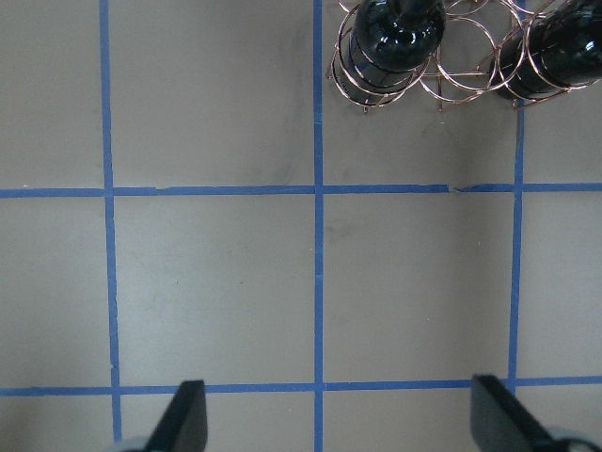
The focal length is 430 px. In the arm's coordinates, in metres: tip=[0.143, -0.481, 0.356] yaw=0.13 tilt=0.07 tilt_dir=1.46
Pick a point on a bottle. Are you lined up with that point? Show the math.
Bottle: pixel (396, 33)
Spot straight below the gripper: (309, 268)
Error right in the picture ≈ 0.066 m
Error up in the picture ≈ 0.201 m
Picture right, in the arm's axes = (cos(yaw), sin(yaw)) = (cos(0.13), sin(0.13)) = (0.992, 0.130)
Picture up, in the arm's axes = (-sin(yaw), cos(yaw)) = (-0.130, 0.992)
Move = error right * picture right + error up * picture up = 0.066 * (0.992, 0.130) + 0.201 * (-0.130, 0.992) = (0.039, 0.208) m
Target = tip + move = (0.143, -0.481) + (0.039, 0.208) = (0.182, -0.273) m
Length of the move = sqrt(0.039^2 + 0.208^2) = 0.212 m
Lined up (within 0.02 m)? 0.212 >= 0.02, so no
